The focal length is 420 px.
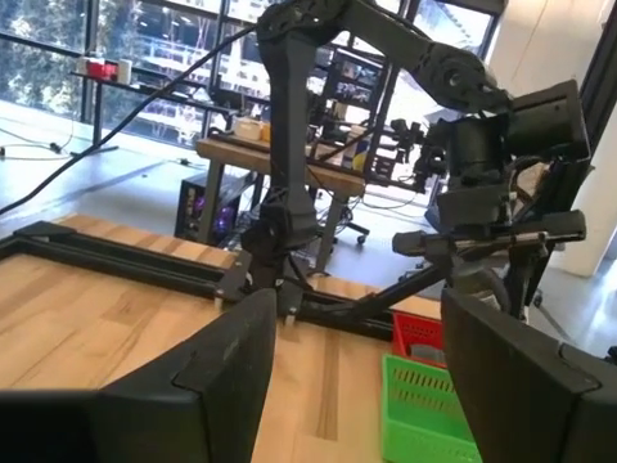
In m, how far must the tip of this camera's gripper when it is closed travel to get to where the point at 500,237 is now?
0.33

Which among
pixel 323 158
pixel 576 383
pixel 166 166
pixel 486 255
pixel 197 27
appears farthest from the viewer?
pixel 166 166

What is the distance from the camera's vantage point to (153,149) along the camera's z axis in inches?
181.27

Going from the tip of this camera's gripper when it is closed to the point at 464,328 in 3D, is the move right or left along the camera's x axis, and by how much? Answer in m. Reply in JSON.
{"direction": "right", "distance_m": 0.019}

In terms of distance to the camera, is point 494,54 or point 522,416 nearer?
point 522,416

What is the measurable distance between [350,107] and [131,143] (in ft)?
9.64

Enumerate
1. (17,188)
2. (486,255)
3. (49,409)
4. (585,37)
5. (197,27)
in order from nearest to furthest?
(49,409), (486,255), (17,188), (585,37), (197,27)

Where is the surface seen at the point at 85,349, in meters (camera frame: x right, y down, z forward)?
(-0.247, 0.131, 0.469)

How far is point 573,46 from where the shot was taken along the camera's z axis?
350.5 centimetres

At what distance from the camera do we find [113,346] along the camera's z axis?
483 mm

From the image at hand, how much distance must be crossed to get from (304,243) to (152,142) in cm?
442.0

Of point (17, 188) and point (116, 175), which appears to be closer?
point (17, 188)

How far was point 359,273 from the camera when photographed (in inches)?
111.60

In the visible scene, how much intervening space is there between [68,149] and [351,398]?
443.9 cm

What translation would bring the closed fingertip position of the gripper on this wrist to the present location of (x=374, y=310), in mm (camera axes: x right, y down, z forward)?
(84, 98, 509)

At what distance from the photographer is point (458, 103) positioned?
41.7cm

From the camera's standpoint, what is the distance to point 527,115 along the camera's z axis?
1.277ft

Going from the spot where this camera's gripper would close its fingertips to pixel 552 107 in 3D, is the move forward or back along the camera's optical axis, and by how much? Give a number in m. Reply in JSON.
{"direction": "forward", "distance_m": 0.270}

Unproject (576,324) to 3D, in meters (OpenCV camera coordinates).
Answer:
(1.898, 0.660, 2.840)

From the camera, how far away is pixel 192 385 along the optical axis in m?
0.06

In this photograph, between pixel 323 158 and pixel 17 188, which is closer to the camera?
pixel 323 158

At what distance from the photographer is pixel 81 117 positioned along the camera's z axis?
4.52m

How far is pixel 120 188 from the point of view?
3544 mm

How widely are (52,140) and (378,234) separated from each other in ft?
10.93

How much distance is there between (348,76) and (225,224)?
3.912ft

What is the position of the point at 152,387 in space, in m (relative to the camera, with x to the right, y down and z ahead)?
(-0.022, 0.022, 0.058)

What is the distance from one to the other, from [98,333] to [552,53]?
4232 mm
